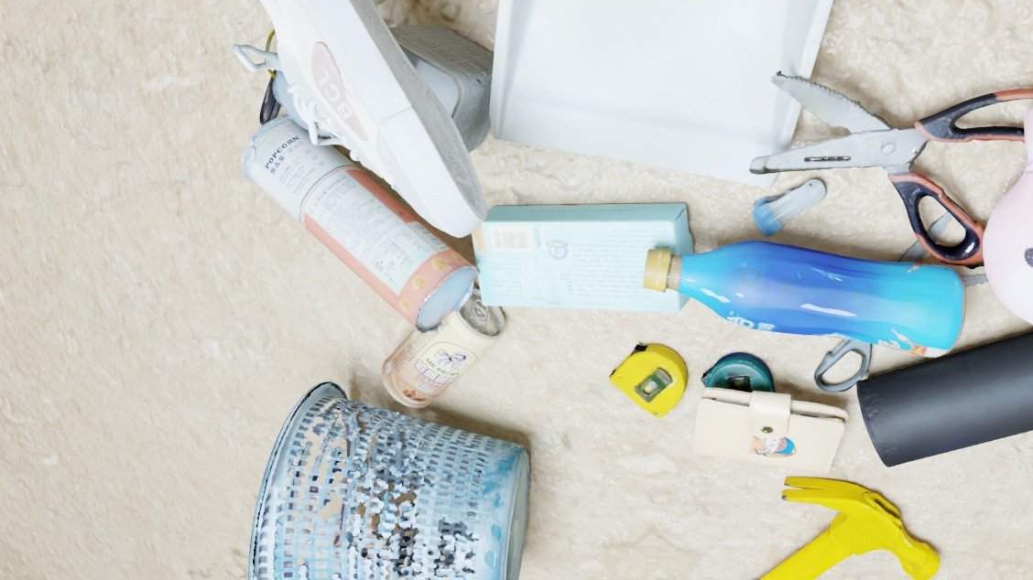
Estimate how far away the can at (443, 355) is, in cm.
74.8
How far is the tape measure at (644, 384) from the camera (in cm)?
70.9
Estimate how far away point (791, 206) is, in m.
0.617
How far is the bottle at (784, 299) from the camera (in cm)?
60.0
